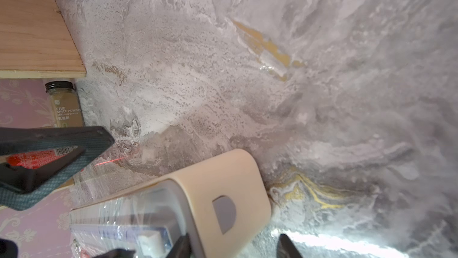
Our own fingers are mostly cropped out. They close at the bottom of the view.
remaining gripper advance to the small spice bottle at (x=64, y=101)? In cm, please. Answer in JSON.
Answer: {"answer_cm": 30.4}
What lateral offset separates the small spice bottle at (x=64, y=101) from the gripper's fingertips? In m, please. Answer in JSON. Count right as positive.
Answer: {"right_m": -0.321}
